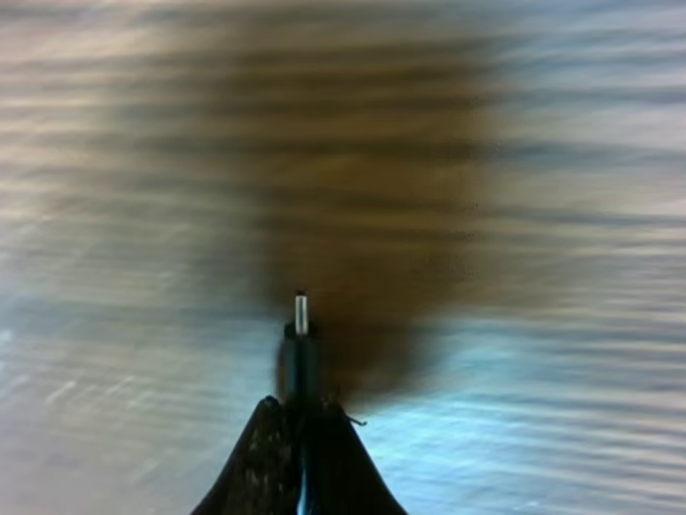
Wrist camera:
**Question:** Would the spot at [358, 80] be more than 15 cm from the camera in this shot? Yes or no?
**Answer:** No.

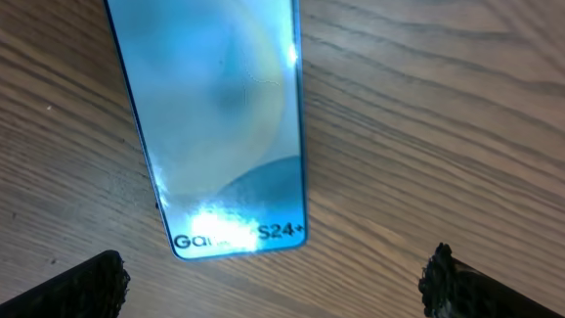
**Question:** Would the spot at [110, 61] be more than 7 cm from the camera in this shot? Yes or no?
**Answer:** Yes.

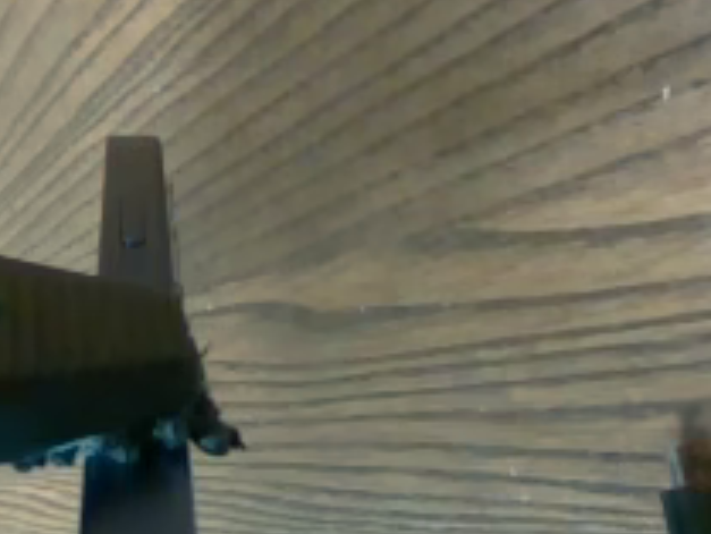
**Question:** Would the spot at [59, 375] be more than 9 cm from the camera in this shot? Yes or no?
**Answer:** No.

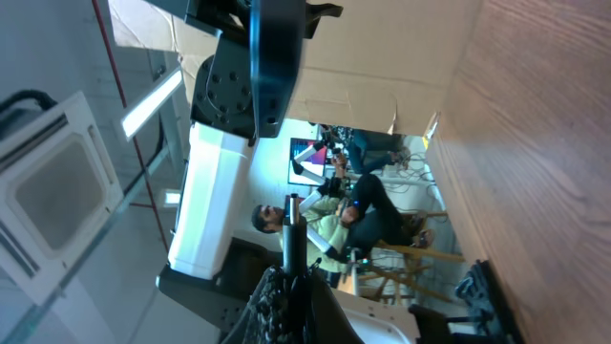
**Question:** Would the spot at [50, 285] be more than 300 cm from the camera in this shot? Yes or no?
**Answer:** No.

